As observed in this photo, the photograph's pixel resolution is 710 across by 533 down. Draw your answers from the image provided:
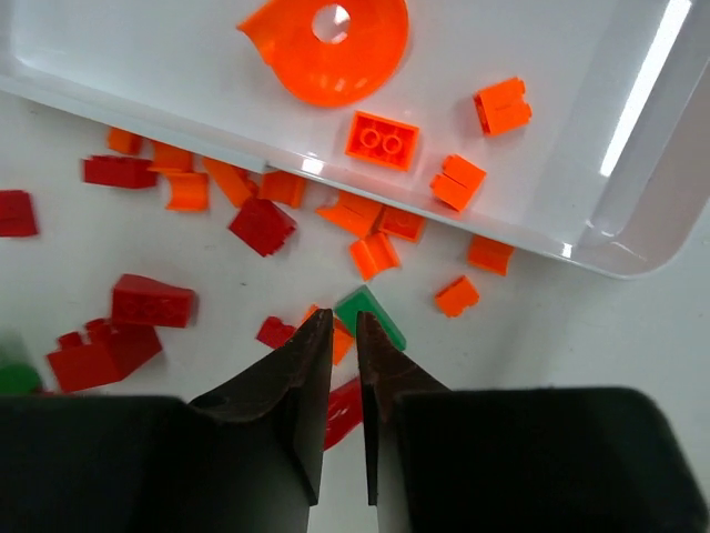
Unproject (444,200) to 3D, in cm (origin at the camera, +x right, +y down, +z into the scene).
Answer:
(3.1, -2.6, 15.5)

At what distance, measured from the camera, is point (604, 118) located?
0.506ft

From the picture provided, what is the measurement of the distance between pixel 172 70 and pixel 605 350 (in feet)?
0.69

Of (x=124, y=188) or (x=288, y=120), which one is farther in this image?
(x=124, y=188)

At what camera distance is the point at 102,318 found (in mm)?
208

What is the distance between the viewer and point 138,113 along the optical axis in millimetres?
165

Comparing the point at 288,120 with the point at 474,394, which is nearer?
the point at 474,394

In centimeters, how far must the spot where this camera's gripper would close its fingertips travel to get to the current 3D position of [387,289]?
4.3

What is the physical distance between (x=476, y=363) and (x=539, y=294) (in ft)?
0.13

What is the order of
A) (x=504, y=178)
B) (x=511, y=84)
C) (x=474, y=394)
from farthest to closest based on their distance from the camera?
(x=504, y=178)
(x=511, y=84)
(x=474, y=394)

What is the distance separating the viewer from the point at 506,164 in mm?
163

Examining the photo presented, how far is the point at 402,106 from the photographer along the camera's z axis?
161 millimetres

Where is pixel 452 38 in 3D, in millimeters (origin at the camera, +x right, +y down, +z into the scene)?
(33, -83, 153)

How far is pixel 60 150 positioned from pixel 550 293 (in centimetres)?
22.0

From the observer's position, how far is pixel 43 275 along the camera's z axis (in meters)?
0.21

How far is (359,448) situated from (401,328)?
0.219ft

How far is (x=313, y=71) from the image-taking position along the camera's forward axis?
0.495 feet

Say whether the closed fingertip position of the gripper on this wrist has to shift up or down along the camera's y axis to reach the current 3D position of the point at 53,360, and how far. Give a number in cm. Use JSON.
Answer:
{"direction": "down", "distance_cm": 2.1}

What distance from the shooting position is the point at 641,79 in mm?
149

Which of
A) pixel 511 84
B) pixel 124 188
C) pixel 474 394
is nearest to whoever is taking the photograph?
pixel 474 394

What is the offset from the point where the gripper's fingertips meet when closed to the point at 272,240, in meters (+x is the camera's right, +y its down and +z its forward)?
(-0.028, -0.029, 0.023)

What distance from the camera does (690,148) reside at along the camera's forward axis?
146 millimetres

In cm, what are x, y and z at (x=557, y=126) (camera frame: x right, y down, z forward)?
(7.2, -5.3, 15.7)

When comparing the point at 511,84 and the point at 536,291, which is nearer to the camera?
the point at 511,84

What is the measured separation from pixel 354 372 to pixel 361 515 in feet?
0.27

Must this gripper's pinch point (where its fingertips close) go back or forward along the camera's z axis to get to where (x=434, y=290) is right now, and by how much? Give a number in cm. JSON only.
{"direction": "forward", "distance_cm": 3.5}

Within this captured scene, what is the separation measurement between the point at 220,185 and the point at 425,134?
0.09 m
